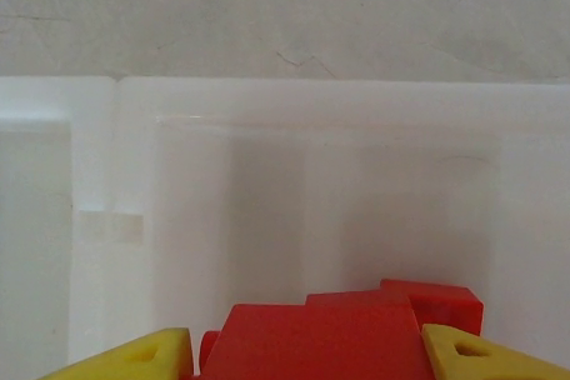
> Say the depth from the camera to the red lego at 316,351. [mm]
About 82 mm
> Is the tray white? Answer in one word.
Yes
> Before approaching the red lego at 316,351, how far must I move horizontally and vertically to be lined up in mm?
Right by 2 mm; up by 9 mm
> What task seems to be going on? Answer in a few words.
Picking or placing red blocks
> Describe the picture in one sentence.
Red blocky plastic objects sit between two yellow gripper fingers above a white plastic tray with compartments, on a pale grey surface.
